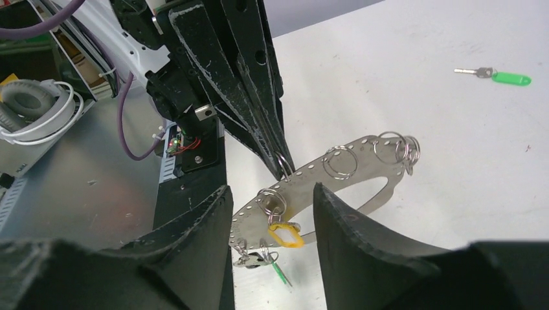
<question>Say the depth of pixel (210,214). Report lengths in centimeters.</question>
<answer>10.0 centimeters</answer>
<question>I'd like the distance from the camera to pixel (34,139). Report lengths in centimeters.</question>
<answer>61.8 centimeters</answer>
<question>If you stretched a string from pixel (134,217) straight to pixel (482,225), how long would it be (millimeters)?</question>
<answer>488 millimeters</answer>
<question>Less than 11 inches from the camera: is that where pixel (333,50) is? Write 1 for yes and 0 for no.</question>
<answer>0</answer>
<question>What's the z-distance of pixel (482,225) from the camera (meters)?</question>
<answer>0.313 meters</answer>
